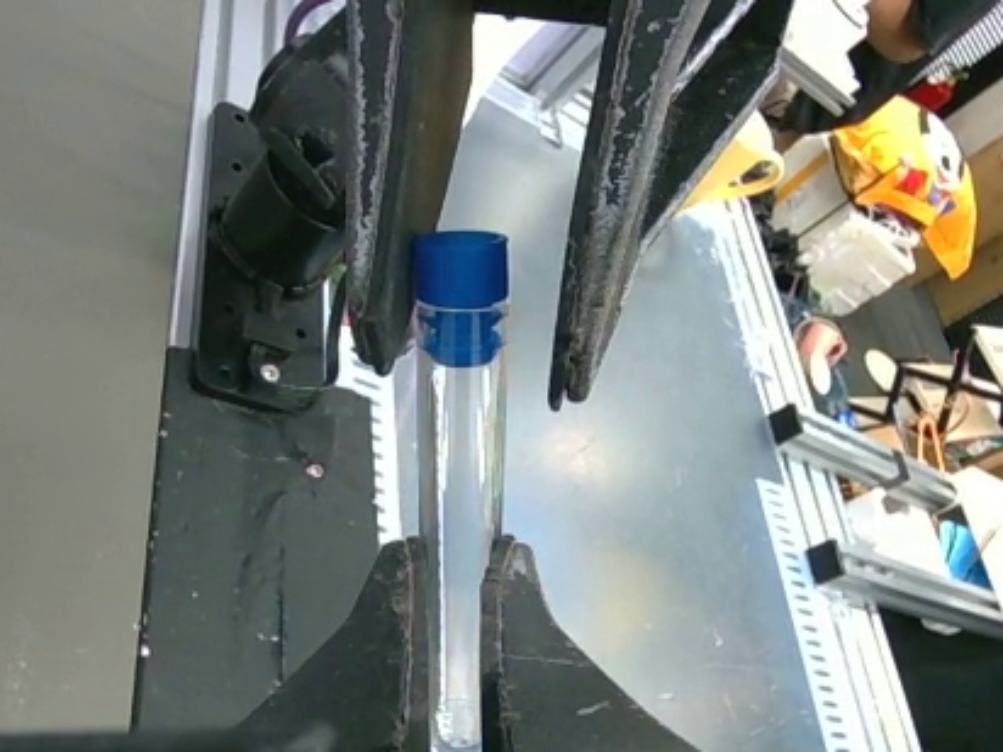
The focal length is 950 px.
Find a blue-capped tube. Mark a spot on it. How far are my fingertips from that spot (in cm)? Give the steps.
Where the fingertips would meet: at (461, 567), depth ~ 14.9 cm
Blue-capped tube: at (461, 266), depth ~ 12.5 cm
Forward = object depth - fingertip depth = 12.5 - 14.9 = -2.4 cm
Right of the fingertips ~ 0.0 cm
Down from the fingertips ~ -4.2 cm
Distance = sqrt(forward**2 + right**2 + down**2) = sqrt((-2.4)**2 + 0.0**2 + (-4.2)**2) = 4.8 cm
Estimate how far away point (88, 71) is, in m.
0.510
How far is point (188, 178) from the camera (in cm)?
51.9
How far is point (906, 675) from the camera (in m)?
0.800
